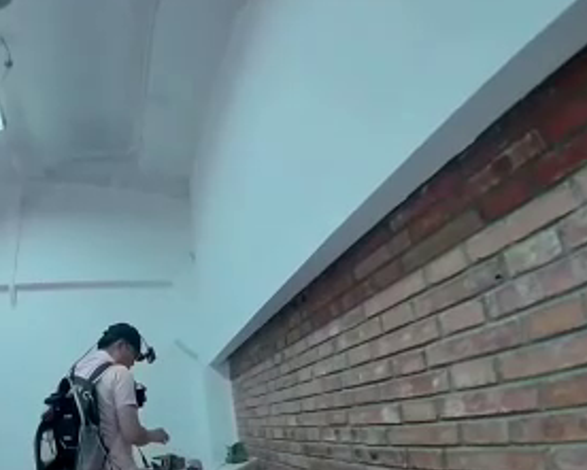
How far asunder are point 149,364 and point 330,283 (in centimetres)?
169.8

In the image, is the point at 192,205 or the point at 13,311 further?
the point at 192,205

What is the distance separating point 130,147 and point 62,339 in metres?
1.639

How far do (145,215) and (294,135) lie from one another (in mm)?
2063

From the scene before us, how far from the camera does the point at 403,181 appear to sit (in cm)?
69.3

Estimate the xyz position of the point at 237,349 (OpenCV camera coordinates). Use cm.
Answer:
(-36.7, 73.4, 196.9)

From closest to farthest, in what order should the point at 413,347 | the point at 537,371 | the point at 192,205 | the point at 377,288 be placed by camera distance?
the point at 537,371
the point at 413,347
the point at 377,288
the point at 192,205

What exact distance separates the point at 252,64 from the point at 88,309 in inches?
76.75

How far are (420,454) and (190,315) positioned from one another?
6.916 feet

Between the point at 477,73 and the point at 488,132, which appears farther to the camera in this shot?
the point at 488,132

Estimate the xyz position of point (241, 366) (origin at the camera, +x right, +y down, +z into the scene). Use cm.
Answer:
(-32.7, 81.6, 187.5)

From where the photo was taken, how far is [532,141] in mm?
529

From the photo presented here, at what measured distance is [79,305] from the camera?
2079 mm

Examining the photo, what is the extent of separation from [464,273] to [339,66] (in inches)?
23.93

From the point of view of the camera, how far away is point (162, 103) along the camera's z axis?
2280 millimetres

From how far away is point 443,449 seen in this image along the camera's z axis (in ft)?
1.848

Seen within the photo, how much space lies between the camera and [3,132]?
208.0cm

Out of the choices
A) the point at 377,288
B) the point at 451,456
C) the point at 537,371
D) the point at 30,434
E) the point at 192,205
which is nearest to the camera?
the point at 537,371

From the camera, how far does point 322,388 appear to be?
1.031 meters

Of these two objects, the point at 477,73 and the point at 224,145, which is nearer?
the point at 477,73

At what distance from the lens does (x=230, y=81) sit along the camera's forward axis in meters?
1.875

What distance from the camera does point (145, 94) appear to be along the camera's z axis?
2184 mm

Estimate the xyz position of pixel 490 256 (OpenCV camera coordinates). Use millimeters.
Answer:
(374, 22, 580)
